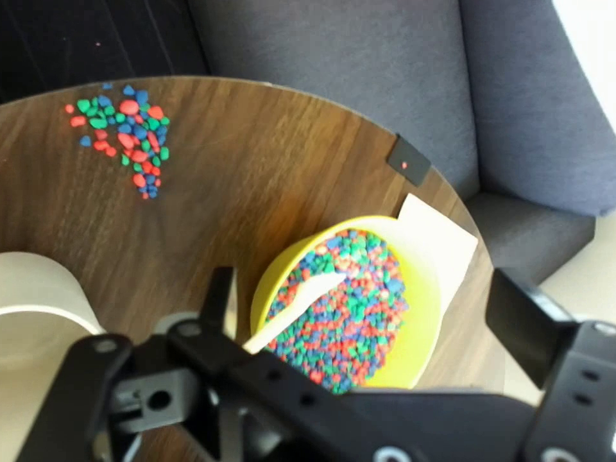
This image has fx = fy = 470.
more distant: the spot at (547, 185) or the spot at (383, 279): The spot at (547, 185).
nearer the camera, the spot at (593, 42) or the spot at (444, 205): The spot at (444, 205).
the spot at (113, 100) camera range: 11.2 in.
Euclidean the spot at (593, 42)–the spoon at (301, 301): 46.3 in.
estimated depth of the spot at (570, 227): 59.9 in.
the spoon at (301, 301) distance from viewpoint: 13.1 in.
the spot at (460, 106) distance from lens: 54.3 in.
